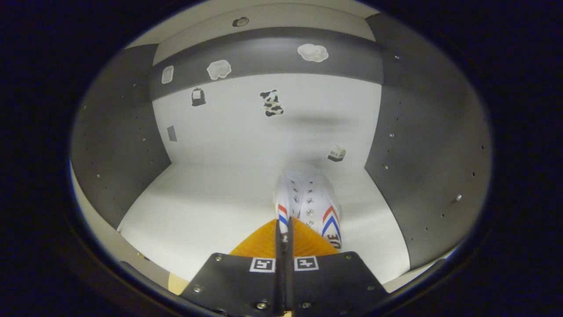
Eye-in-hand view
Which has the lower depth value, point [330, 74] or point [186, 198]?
Point [330, 74]
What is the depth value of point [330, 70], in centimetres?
17.6 cm
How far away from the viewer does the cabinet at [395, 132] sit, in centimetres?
16.6 cm
